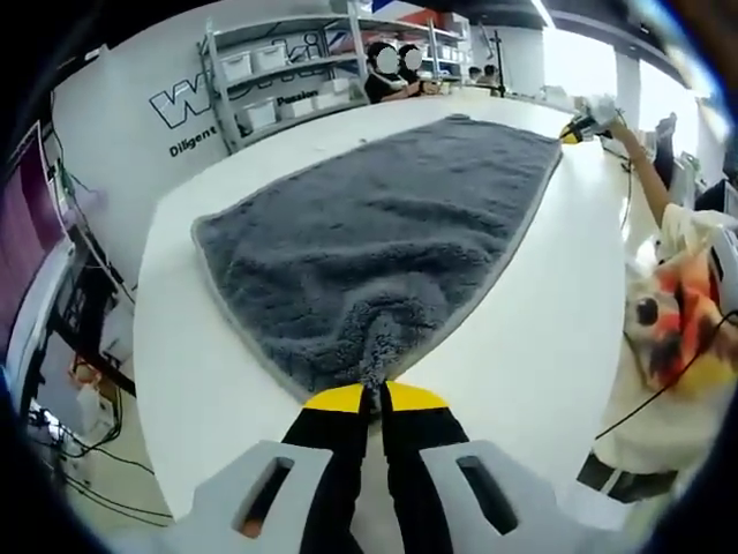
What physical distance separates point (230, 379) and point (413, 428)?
128 millimetres

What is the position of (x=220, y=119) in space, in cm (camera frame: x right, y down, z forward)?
(-151.7, -157.5, 170.5)

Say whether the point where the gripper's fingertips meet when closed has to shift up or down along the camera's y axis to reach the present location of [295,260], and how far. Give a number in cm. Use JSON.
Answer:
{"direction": "up", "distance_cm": 6.4}

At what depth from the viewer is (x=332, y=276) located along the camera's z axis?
0.17 metres

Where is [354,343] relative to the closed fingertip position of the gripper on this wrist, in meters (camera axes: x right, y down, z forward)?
(-0.008, -0.014, 0.009)

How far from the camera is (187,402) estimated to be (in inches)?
4.76

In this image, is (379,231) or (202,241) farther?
(202,241)

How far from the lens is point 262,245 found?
0.22 meters

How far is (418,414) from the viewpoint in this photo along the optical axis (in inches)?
3.13

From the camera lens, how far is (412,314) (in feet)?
0.47

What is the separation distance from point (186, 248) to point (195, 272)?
9.1cm

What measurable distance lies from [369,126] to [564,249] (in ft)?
2.02

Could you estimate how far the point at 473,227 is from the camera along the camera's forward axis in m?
0.20

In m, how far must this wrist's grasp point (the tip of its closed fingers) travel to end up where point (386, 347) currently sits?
0.02

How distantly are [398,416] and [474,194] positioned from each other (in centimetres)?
23.1

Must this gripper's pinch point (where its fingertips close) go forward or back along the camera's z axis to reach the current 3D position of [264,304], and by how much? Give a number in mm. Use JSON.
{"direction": "forward", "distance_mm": 43}

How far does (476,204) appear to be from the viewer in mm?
222

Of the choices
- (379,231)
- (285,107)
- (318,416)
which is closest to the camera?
(318,416)

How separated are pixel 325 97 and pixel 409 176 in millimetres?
2399

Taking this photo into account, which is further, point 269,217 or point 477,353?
point 269,217

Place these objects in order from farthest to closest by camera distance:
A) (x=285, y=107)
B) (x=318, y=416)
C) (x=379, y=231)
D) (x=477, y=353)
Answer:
(x=285, y=107) → (x=379, y=231) → (x=477, y=353) → (x=318, y=416)

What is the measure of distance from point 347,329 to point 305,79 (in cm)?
314.2

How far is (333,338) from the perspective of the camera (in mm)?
138

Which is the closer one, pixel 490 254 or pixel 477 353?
pixel 477 353

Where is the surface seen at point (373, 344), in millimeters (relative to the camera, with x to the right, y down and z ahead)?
(0, 37, 132)

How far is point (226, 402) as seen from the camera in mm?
122

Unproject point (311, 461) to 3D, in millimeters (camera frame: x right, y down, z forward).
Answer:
(-20, 59, 61)
